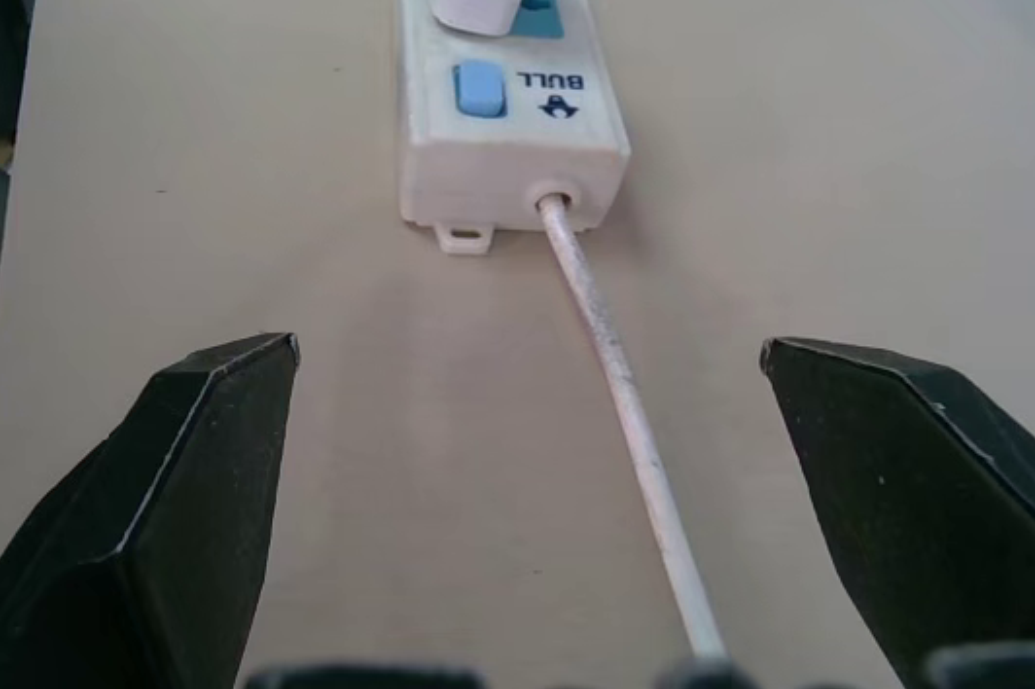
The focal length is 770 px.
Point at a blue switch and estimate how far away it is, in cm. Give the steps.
Location: (477, 90)
Endpoints: (456, 88), (504, 88)
Span in the image = 504 − 456 = 48 px
True span ≈ 1.2 cm
Depth = focal length × true span / span in the image = 770 × 1.2 / 48 = 19.2 cm
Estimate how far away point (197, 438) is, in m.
0.069
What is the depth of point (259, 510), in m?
0.088
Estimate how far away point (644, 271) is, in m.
0.227
